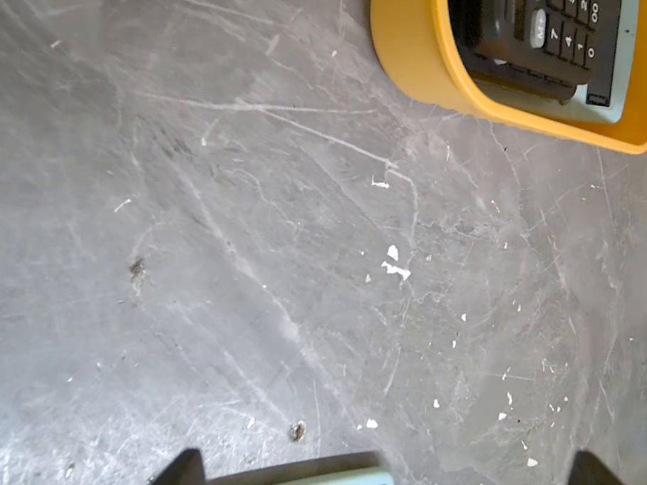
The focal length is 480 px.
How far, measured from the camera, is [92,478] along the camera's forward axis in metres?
0.21

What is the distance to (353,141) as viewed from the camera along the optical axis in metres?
0.25

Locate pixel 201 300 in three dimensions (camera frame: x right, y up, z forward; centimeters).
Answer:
(-5.2, -2.3, 21.9)

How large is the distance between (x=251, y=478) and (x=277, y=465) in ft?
0.05

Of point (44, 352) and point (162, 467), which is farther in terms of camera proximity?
point (162, 467)

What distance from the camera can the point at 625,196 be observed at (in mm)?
433

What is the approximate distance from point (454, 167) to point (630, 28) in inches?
6.34

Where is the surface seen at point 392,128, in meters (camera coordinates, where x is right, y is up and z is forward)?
(0.040, 0.060, 0.262)

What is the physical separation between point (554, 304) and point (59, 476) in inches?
13.60

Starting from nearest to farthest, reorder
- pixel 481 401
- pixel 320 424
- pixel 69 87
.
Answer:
pixel 69 87 < pixel 320 424 < pixel 481 401

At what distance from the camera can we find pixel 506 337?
13.83 inches

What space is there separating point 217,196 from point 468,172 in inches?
6.56

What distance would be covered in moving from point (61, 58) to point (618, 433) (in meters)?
0.58

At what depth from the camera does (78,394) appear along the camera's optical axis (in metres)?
0.20

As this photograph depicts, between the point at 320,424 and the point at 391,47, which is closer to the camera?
the point at 391,47

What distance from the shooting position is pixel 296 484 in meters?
0.25

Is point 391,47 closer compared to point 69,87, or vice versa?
point 69,87

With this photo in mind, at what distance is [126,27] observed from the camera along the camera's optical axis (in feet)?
0.61

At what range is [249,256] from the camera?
22.8 centimetres

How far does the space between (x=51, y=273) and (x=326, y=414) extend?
15.0 cm

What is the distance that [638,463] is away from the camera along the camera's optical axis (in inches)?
21.18

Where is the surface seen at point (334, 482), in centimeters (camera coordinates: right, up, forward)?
(0.8, -11.8, 26.2)

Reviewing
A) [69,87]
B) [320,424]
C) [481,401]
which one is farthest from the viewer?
[481,401]
